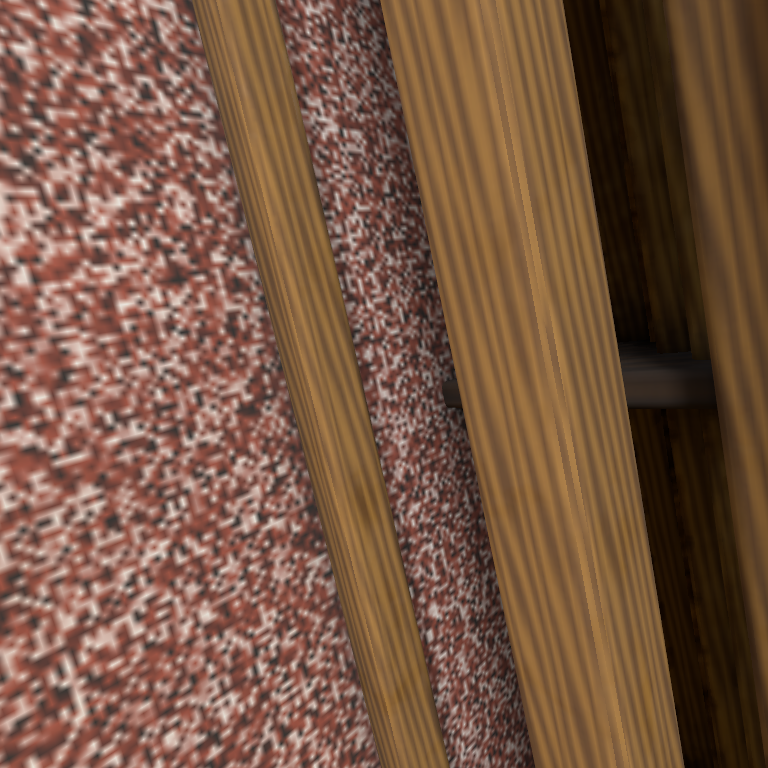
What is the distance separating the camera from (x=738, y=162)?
22.0 cm

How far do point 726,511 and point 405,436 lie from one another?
26.4 centimetres

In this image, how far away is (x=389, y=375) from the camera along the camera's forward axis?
444mm

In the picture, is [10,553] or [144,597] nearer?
[10,553]

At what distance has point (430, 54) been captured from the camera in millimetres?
216

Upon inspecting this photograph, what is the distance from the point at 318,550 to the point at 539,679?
0.198 m

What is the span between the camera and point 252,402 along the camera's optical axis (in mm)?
360

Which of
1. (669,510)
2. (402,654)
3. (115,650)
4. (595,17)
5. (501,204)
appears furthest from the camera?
(669,510)

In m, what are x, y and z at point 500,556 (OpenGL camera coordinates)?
(0.068, -0.101, -0.262)

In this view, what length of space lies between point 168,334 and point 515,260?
248 millimetres

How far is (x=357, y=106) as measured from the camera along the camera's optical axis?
43.3 centimetres

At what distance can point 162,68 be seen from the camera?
0.329 m

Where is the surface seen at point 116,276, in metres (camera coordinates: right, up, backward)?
(-0.183, 0.074, -0.306)

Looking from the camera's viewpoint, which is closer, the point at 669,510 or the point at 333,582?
the point at 333,582

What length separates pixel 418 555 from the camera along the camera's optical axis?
18.00 inches

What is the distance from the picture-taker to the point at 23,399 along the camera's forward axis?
0.274 metres

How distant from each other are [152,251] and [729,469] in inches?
15.65

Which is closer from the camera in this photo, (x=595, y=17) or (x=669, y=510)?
(x=595, y=17)

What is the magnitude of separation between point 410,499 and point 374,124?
377 millimetres

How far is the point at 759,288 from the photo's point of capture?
8.89 inches

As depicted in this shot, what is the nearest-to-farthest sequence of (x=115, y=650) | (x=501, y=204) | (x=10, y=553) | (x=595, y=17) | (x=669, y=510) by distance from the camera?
1. (x=501, y=204)
2. (x=10, y=553)
3. (x=115, y=650)
4. (x=595, y=17)
5. (x=669, y=510)

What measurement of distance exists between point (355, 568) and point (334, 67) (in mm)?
450

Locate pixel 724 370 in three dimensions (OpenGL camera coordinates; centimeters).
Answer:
(18.8, 0.7, -24.6)
